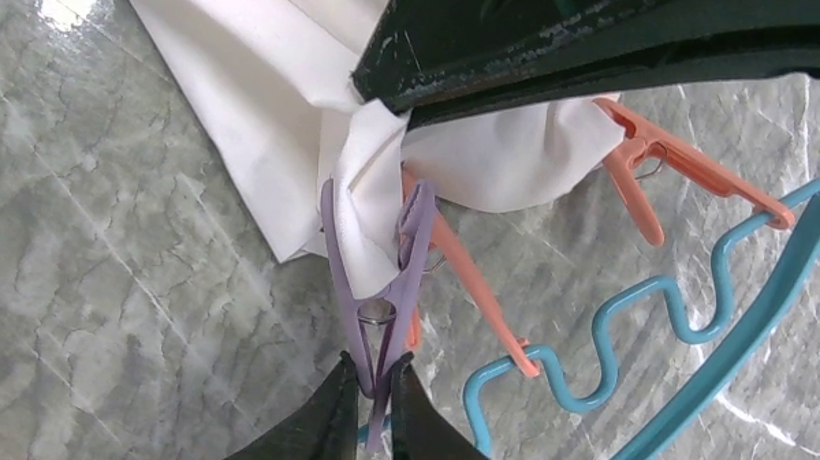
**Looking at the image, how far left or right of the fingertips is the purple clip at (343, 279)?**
0.6 centimetres left

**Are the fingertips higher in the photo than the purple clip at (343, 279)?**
no

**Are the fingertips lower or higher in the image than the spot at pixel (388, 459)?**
higher

